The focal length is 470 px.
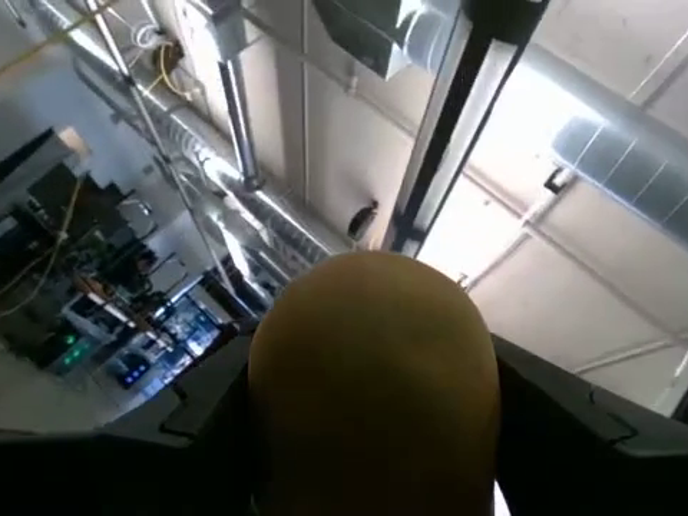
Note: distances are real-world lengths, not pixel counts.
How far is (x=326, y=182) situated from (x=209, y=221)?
1.904m

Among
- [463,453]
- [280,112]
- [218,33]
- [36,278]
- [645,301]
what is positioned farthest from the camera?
[36,278]

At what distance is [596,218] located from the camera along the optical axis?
8.024 ft

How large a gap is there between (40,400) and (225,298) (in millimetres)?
2244

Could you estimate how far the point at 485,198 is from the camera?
2.901 metres

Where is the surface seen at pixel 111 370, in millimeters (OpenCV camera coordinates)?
(-2545, 1228, 4918)

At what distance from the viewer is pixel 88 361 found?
15.516 feet

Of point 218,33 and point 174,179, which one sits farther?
point 174,179

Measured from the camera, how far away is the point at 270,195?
15.155 feet

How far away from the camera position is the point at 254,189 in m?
4.624

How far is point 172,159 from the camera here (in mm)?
4976

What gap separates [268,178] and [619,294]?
3.261 metres

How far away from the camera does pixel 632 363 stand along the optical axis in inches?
116.57

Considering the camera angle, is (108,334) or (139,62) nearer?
(139,62)

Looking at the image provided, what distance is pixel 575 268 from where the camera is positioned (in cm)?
277.5

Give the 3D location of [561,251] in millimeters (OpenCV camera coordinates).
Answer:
(1265, -37, 2759)

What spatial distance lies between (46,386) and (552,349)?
425.5 centimetres
